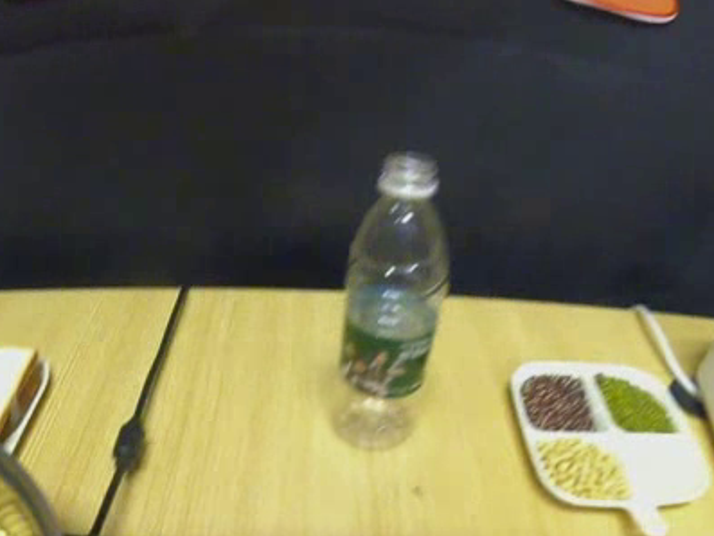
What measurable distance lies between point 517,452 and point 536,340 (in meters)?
0.167

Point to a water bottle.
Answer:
(391,304)

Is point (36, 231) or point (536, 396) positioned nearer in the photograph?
point (536, 396)

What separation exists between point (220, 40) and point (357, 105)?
0.141 metres

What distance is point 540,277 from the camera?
25.20 inches

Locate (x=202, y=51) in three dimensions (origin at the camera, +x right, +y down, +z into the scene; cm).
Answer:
(-12.4, -23.2, 48.3)

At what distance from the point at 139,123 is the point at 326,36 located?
20.1cm

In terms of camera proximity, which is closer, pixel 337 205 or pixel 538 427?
pixel 538 427

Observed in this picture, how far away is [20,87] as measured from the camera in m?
0.470

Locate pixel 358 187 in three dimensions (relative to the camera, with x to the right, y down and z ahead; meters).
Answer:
(0.005, -0.093, 0.586)

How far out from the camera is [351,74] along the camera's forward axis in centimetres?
51.3

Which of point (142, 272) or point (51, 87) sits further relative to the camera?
point (142, 272)

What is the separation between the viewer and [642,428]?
1.339 feet

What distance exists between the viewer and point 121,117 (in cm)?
51.1

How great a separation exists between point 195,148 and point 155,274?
181 millimetres

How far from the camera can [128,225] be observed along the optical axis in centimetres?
58.4

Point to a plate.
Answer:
[29,412]

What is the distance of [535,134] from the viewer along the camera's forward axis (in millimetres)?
550

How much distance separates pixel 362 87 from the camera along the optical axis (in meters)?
0.522
